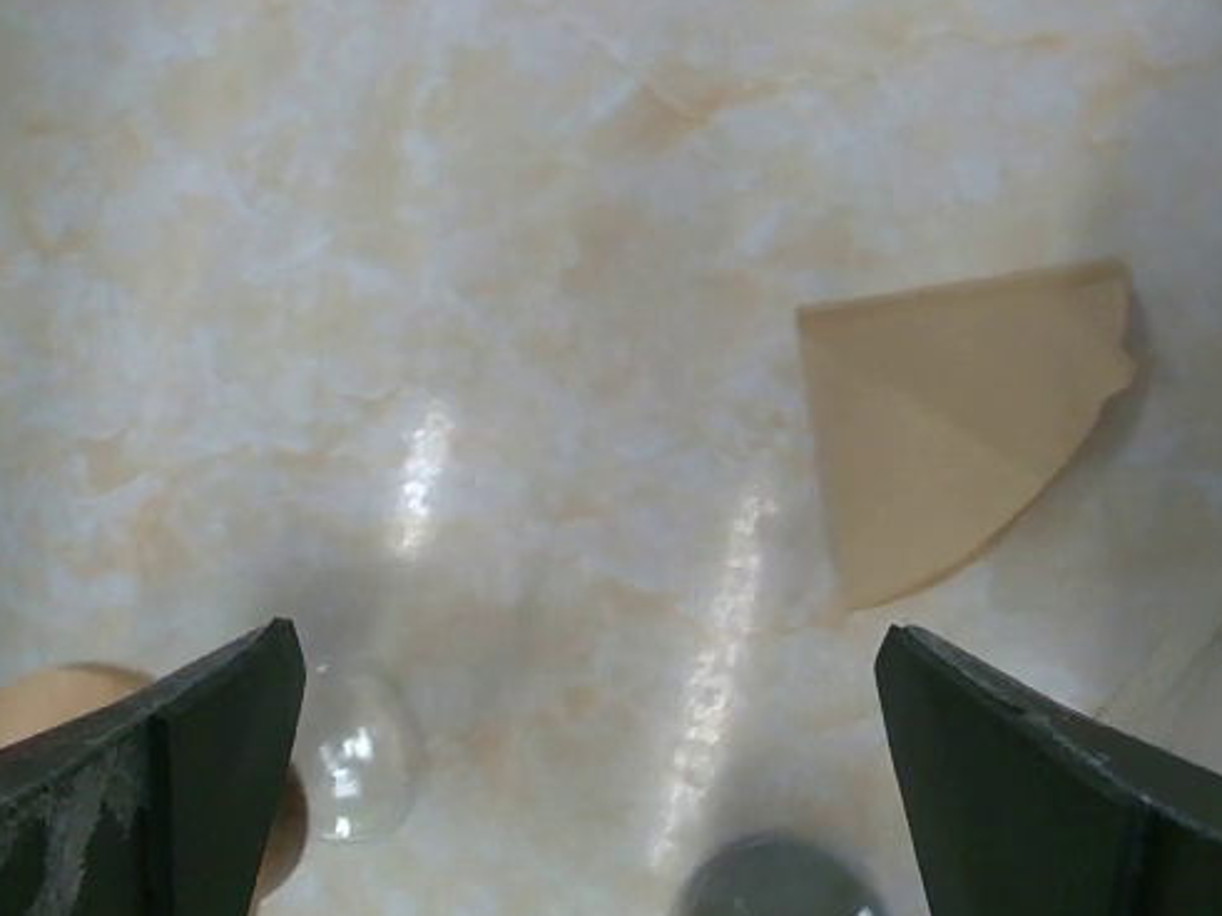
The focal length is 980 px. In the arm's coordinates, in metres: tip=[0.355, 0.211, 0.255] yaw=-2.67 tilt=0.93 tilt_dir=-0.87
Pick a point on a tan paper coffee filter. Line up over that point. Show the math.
Tan paper coffee filter: pixel (954, 394)
Where the gripper would land: (776, 581)
Offset right in the picture ≈ 0.065 m
Offset up in the picture ≈ 0.067 m
Picture right, in the arm's axes = (cos(yaw), sin(yaw)) = (cos(-2.67), sin(-2.67)) = (-0.891, -0.454)
Picture up, in the arm's axes = (-sin(yaw), cos(yaw)) = (0.454, -0.891)
Move = offset right × picture right + offset up × picture up = 0.065 × (-0.891, -0.454) + 0.067 × (0.454, -0.891) = (-0.027, -0.089) m
Goal = tip + move = (0.355, 0.211) + (-0.027, -0.089) = (0.328, 0.122) m
Distance to move = √((-0.027)² + (-0.089)²) = 0.093 m
Lined up already (within 0.02 m)? 0.093 ≥ 0.02, so no
